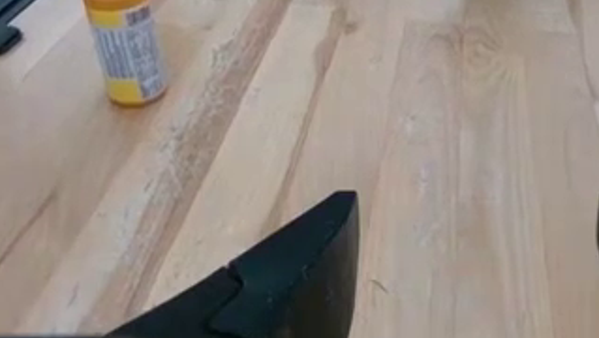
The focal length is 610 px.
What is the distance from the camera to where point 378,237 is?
1.044 feet

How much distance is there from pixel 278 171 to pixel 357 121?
64 millimetres

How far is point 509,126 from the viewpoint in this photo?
0.377 meters

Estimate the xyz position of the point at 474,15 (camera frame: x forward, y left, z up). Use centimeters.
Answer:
(47.7, -14.3, 12.6)

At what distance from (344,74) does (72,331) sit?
0.742ft

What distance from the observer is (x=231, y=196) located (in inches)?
13.49

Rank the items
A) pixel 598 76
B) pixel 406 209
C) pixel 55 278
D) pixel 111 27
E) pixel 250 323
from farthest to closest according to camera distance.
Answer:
pixel 598 76, pixel 111 27, pixel 406 209, pixel 55 278, pixel 250 323

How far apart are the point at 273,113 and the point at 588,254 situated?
0.674 feet

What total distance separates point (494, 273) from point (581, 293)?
1.71 inches

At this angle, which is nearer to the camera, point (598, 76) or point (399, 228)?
point (399, 228)

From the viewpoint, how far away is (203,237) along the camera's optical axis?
32.2cm

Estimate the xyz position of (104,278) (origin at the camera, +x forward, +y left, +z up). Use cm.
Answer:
(30.8, 8.7, -5.0)

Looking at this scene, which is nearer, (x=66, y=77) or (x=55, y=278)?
(x=55, y=278)

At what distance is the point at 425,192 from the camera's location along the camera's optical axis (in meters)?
0.338

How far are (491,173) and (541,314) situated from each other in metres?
0.095

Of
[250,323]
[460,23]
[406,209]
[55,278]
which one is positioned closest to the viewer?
[250,323]

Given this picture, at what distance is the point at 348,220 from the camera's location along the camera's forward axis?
9.4 cm

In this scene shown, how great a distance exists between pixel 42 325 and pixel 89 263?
0.110 feet

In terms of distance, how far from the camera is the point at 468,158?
1.172 ft

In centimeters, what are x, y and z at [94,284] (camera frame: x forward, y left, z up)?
(30.6, 9.1, -5.2)

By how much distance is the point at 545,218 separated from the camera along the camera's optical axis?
12.63 inches

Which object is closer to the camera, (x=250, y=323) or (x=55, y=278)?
(x=250, y=323)

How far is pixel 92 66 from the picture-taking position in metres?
0.430
